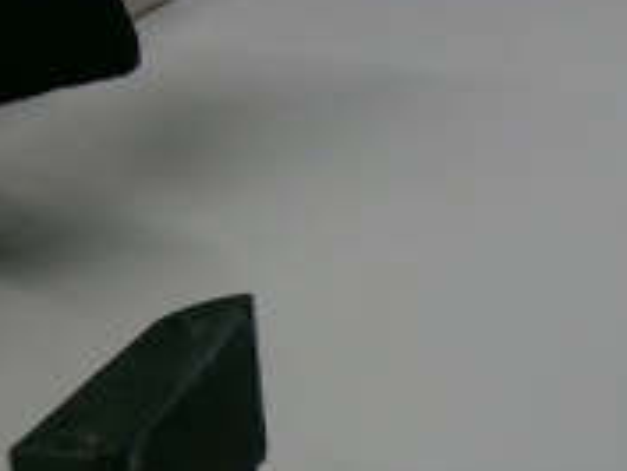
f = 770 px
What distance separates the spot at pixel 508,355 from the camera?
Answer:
20.0 centimetres
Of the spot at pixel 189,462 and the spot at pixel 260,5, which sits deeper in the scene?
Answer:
the spot at pixel 260,5
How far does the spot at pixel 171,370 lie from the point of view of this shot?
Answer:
8.1 centimetres
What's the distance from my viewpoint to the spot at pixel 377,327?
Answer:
22.6 centimetres
